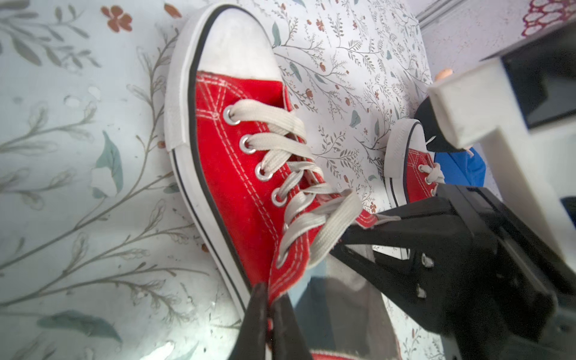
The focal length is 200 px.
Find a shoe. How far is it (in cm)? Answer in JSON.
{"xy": [273, 218], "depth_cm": 12.1}
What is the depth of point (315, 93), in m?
0.221
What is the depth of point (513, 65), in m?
0.084
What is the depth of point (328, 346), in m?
0.061
